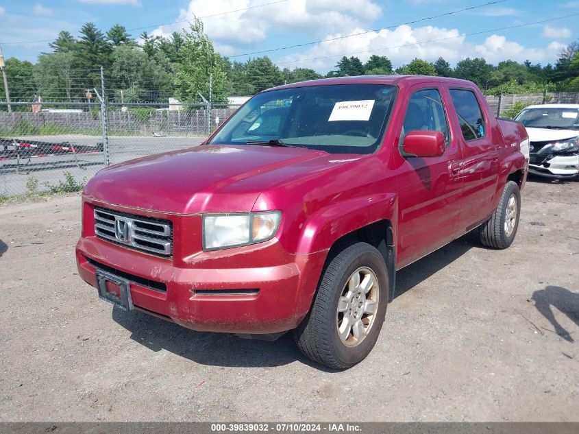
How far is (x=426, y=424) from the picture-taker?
2.61 m

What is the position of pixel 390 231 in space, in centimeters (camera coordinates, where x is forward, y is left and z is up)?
(336, -70, -10)

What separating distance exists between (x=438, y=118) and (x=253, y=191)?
230 cm

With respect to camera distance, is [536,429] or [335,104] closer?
[536,429]

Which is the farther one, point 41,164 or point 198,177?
point 41,164

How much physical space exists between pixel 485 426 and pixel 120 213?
7.91 ft

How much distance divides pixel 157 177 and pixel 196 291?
79 centimetres

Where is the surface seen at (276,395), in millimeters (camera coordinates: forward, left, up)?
(2900, 78, -1069)

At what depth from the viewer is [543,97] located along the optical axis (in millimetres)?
27047

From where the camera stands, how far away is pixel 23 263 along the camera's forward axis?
5.36m

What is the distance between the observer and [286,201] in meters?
2.61

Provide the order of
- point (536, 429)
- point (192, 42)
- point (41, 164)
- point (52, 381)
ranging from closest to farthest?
point (536, 429) < point (52, 381) < point (41, 164) < point (192, 42)

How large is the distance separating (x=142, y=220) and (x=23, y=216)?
5.92 metres

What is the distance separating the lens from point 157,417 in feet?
8.86

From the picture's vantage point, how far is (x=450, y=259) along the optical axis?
17.8 ft

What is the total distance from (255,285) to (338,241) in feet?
2.38

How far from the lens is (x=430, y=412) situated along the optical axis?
2.71m

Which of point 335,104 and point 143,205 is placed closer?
point 143,205

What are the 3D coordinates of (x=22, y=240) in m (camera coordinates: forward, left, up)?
(6.31, 3.49, -0.30)

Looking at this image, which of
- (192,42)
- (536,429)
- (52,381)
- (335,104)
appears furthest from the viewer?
(192,42)

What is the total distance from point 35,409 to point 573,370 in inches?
130

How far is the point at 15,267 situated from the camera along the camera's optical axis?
5250 mm

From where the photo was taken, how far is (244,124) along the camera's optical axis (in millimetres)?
4328
